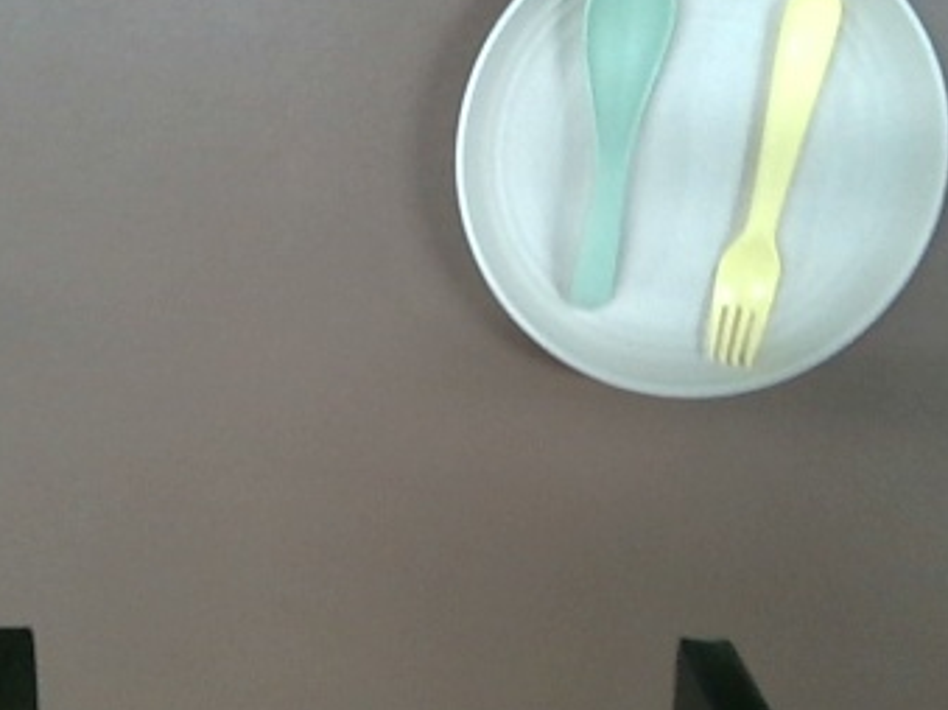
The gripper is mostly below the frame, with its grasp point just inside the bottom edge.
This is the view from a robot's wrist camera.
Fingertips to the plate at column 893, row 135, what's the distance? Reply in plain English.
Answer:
The separation between the fingertips and the plate at column 893, row 135 measures 14.6 inches.
